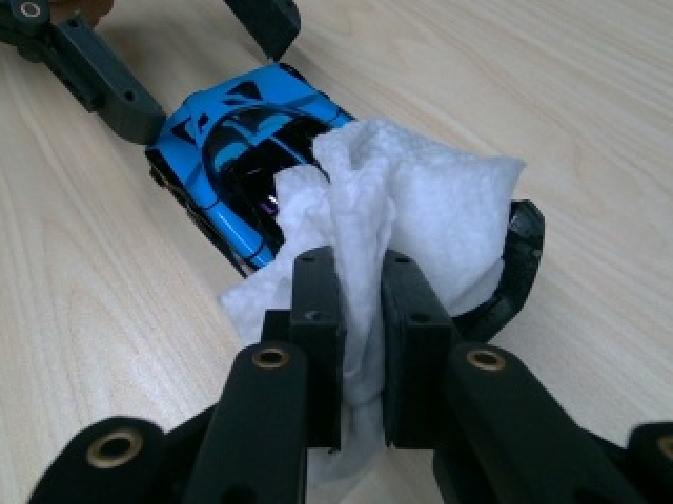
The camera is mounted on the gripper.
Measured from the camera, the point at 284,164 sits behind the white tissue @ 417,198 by 5 centimeters.
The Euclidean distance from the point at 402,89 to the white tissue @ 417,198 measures 12 centimeters.
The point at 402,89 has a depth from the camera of 20 centimeters.
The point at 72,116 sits 21 centimeters from the camera.
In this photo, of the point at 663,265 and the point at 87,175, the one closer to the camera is the point at 663,265.
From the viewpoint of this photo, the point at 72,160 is 20 centimeters away.
